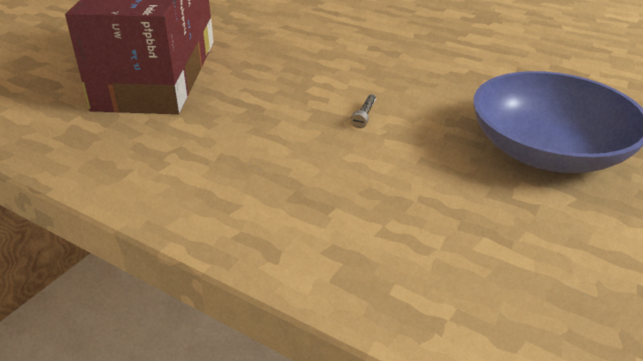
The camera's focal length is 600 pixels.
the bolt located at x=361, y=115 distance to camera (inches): 15.2
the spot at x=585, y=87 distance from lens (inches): 15.4
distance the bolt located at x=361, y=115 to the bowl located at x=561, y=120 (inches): 5.2
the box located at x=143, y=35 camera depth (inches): 14.6
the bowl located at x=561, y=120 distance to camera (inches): 15.5
